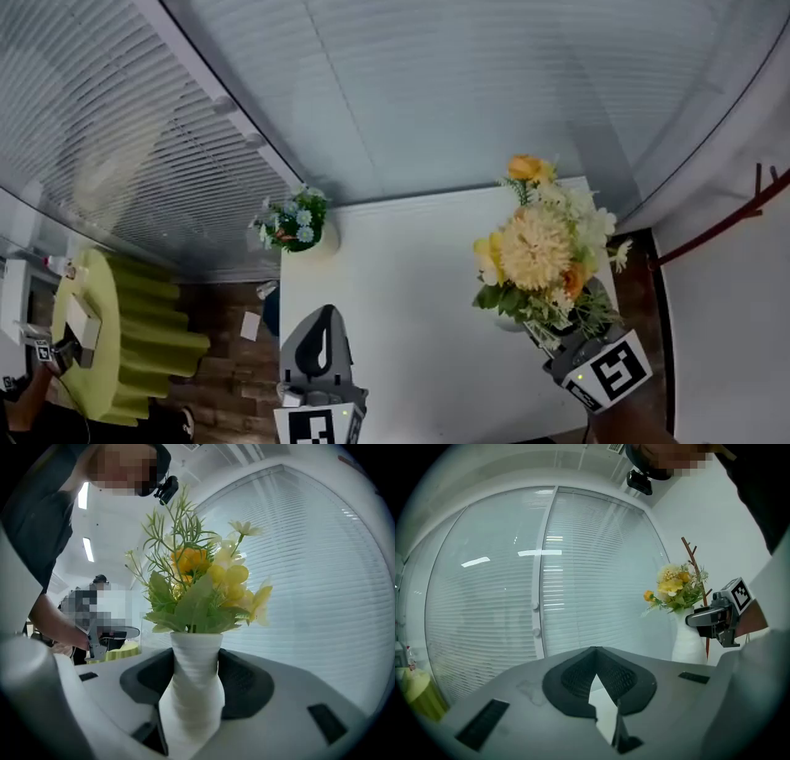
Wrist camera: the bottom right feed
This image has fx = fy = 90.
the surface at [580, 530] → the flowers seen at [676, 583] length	54.7 cm
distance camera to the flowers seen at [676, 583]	17.0 cm
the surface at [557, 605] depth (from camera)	37.6 cm
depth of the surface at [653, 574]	58.7 cm
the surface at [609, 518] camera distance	56.6 cm
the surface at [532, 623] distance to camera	33.0 cm
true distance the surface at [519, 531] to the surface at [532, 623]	49.2 cm
